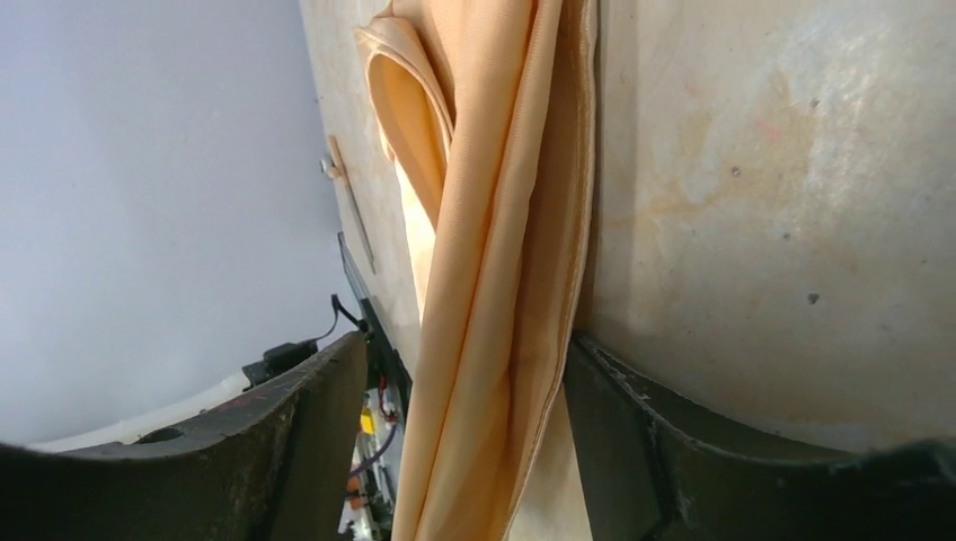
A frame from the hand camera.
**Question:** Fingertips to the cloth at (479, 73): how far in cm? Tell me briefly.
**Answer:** 7.6 cm from the fingertips.

